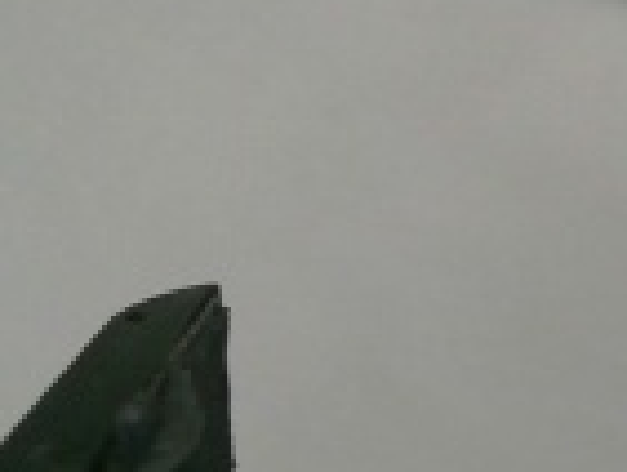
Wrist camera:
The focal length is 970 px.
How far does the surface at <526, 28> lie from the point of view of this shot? 24.4 cm
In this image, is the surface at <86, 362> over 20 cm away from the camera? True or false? false
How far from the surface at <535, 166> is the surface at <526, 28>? 4.6 cm
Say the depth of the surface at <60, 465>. 7.0 cm
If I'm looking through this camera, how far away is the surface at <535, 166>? 21.6 cm
